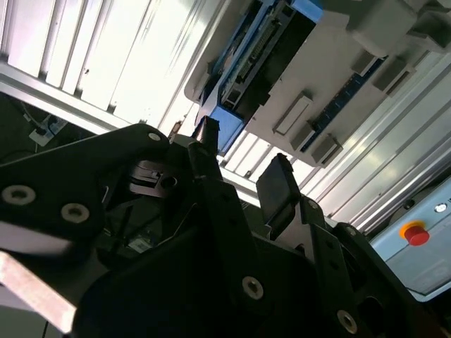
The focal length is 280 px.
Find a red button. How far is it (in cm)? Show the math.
Pixel: (417, 236)
Edges: (411, 227), (422, 244)
Size in the image = √((422 - 411)² + (244 - 227)²) = 20 px
Real size ≈ 3.0 cm
Depth = focal length × real size / size in the image = 280 × 3.0 / 20 = 42.0 cm
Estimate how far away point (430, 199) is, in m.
0.383
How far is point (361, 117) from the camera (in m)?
0.351
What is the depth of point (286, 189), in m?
0.131
